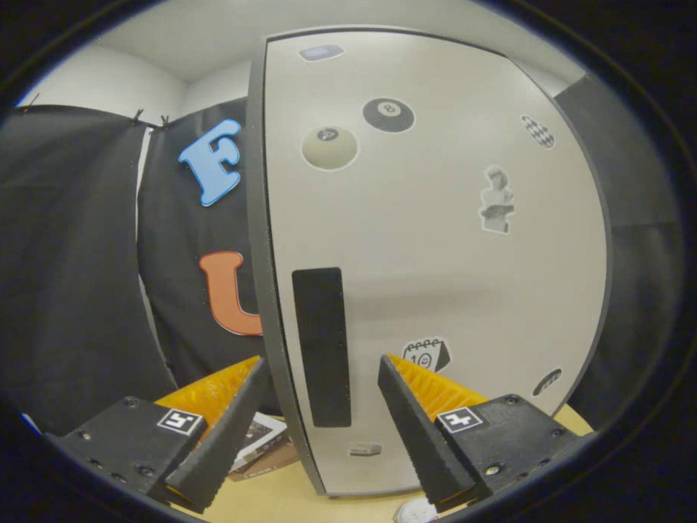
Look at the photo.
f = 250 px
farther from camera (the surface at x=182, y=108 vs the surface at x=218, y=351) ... surface at x=182, y=108
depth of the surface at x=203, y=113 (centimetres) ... 86.4
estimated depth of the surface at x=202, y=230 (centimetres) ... 86.1
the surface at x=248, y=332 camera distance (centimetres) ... 84.2
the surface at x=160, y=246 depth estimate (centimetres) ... 83.8
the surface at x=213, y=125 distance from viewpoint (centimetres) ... 86.1
